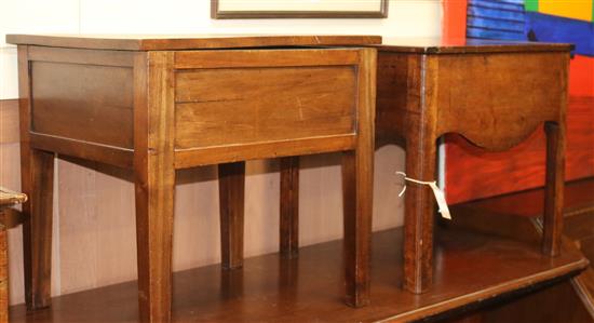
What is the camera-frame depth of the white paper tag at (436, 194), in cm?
217.6
